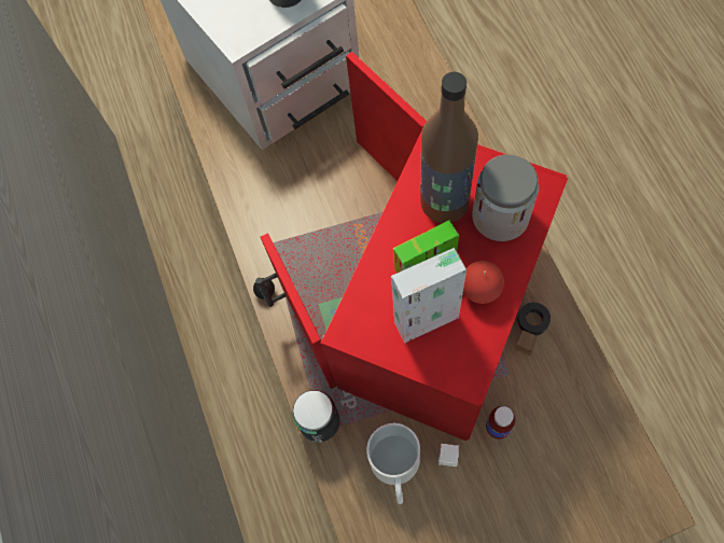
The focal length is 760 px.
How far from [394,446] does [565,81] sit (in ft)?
5.651

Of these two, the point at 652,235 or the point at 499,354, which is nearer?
the point at 499,354

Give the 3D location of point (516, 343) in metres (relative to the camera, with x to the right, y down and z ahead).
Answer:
(0.280, 0.130, 1.362)

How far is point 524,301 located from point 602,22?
5.533ft

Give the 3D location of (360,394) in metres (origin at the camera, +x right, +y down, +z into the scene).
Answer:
(-0.002, 0.213, 1.317)

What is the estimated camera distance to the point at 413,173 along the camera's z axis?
1.198 m

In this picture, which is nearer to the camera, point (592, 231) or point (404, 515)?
point (404, 515)

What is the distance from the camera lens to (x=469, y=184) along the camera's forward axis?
1.082m

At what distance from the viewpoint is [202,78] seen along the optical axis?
1.624 metres

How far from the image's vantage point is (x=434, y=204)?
1.114m

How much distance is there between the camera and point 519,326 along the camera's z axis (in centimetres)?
136.9

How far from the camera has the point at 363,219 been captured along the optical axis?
147.7cm

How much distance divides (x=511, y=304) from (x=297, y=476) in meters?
1.216

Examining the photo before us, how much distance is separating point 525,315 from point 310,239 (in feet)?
1.412

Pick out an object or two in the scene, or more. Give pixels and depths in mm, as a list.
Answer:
- jar [316,416]: 1233 mm
- bottle [448,154]: 985 mm

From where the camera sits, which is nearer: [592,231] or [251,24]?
[251,24]

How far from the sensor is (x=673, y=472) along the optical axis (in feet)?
6.766

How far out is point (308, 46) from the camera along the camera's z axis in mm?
1373
